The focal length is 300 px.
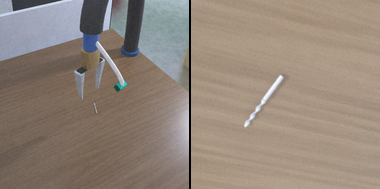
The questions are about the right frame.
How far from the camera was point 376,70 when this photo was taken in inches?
9.17

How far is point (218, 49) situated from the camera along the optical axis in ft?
0.781

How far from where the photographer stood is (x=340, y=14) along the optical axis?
21.7 centimetres

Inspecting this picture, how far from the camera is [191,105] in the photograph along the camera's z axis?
10.35 inches
